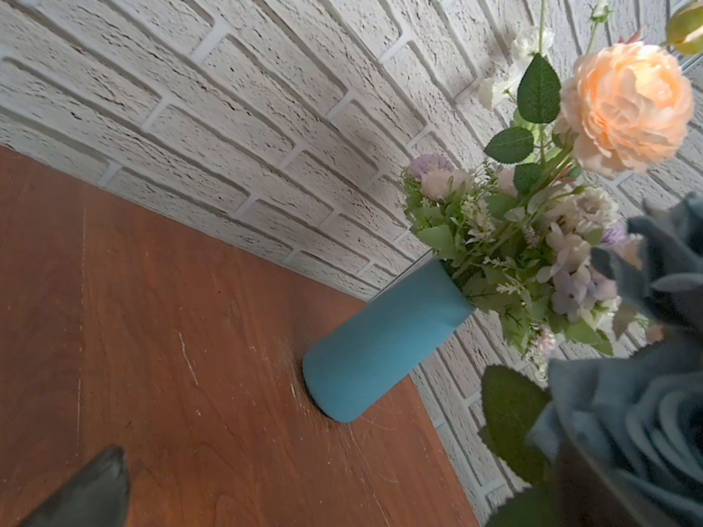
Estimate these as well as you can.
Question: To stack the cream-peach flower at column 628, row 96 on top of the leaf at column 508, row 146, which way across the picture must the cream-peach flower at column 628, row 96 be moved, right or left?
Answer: Left

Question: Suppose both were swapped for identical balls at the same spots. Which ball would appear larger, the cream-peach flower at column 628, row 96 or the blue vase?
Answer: The cream-peach flower

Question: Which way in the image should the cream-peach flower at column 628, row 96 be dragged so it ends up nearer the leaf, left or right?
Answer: Left

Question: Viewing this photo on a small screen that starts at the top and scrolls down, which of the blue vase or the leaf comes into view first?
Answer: The leaf

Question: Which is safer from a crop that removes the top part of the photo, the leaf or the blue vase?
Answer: The blue vase

